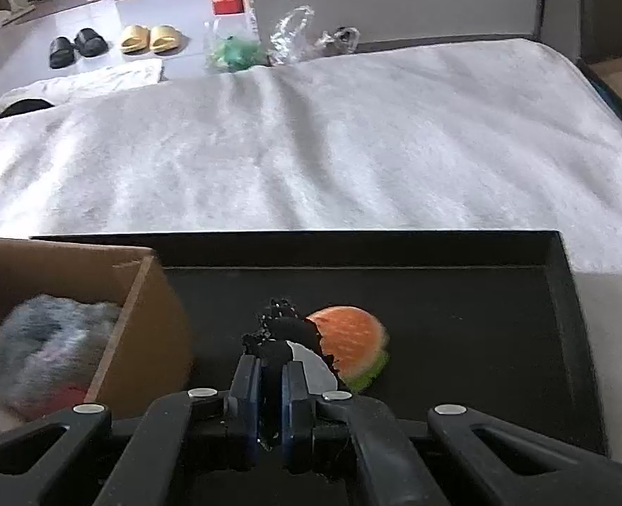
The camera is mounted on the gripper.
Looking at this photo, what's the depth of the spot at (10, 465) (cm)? 6.7 cm
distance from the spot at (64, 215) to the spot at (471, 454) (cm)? 43.1 cm
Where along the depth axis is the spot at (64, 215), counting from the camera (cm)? 42.5 cm
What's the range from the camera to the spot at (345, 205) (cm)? 39.7 cm
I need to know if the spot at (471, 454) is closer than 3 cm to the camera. no
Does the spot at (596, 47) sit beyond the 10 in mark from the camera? yes
